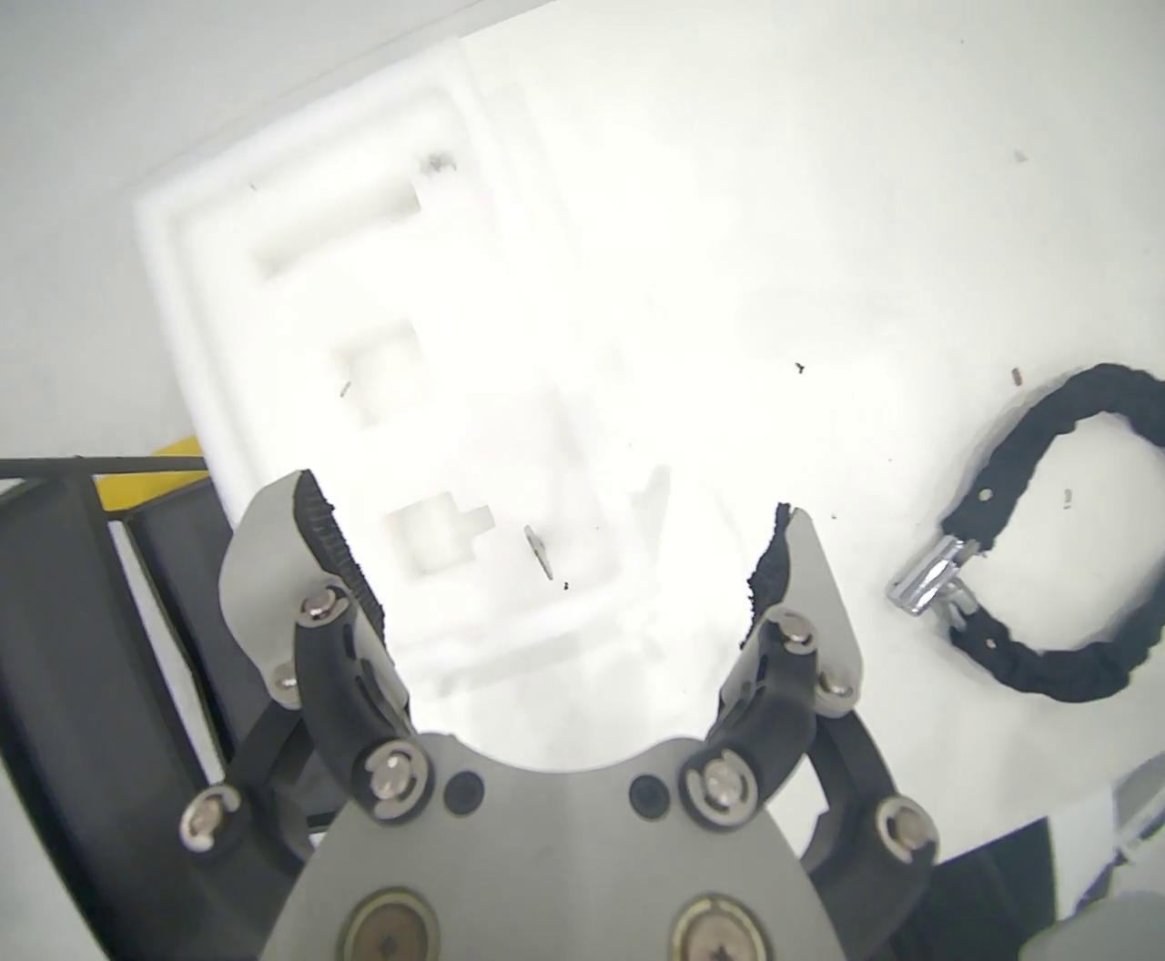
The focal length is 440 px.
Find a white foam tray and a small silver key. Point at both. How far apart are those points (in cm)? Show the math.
White foam tray: pixel (300, 219), depth ≈ 21.5 cm
Small silver key: pixel (539, 552), depth ≈ 21.6 cm
Difference in the image plane ≈ 21.0 cm
Depth difference = 21.6 − 21.5 = 0.1 cm
Straight-line distance = √(difference in the image plane² + depth difference²) = √(21.0² + 0.1²) = 21.0 cm
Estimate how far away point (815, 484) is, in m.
0.249
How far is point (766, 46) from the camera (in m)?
0.232
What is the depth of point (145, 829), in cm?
50.6
